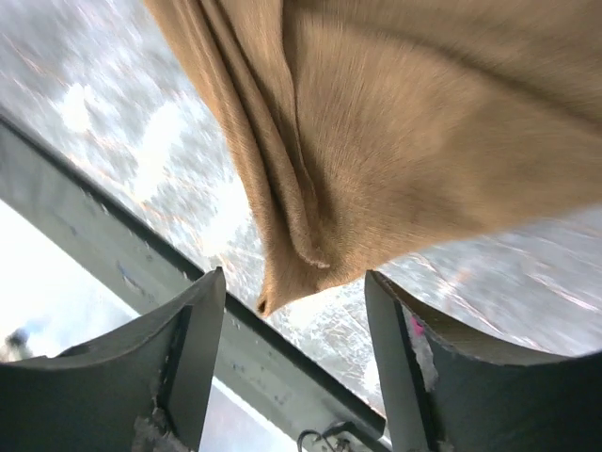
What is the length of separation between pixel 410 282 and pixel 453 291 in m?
0.023

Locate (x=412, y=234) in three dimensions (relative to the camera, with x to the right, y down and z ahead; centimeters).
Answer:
(5.6, 0.4, 18.2)

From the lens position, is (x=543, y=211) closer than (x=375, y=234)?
Yes

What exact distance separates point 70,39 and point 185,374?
238mm

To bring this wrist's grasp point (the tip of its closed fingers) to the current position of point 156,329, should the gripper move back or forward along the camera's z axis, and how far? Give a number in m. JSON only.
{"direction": "back", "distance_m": 0.061}

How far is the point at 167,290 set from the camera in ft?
1.110

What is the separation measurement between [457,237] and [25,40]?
1.003 feet

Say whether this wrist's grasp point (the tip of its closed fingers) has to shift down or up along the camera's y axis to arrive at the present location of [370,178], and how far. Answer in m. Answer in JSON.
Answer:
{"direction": "up", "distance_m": 0.044}

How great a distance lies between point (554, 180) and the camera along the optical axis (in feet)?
0.475

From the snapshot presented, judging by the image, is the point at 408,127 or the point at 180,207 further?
the point at 180,207

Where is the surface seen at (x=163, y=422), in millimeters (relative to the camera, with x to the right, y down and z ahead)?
(-31, 44, 82)

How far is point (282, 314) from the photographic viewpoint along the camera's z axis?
11.11 inches

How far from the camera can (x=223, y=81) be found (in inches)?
6.54

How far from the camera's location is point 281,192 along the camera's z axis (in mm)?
176

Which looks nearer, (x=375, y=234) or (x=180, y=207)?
(x=375, y=234)

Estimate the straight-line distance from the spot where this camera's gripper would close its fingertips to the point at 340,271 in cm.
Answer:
5.4

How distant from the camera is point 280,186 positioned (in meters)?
0.175

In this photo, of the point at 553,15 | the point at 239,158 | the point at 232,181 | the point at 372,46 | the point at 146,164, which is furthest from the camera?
the point at 146,164

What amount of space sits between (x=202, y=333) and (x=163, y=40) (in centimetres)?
16.7

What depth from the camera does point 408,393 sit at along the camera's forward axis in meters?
0.093

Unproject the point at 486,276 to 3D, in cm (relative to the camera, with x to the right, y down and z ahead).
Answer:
(9.6, 2.5, 18.8)

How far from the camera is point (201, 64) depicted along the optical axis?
6.82 inches

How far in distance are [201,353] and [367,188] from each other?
4.23 inches

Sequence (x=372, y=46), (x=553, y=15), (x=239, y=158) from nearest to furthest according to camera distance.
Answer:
(x=553, y=15), (x=372, y=46), (x=239, y=158)

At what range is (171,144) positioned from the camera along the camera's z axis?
0.240m

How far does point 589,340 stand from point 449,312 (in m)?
0.065

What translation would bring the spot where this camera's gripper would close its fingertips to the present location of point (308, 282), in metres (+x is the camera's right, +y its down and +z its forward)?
(0.007, 0.009, 0.047)
